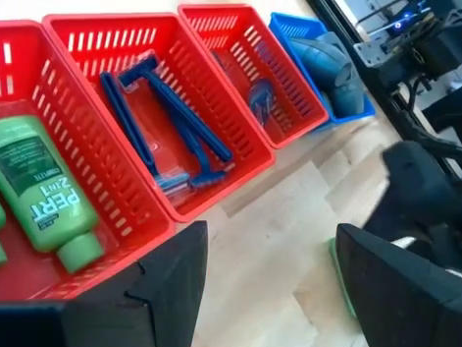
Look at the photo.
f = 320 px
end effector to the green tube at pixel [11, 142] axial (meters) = 0.077
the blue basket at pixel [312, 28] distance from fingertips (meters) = 0.396
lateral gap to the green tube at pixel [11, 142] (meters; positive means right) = -0.142
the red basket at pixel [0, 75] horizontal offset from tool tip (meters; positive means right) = -0.160
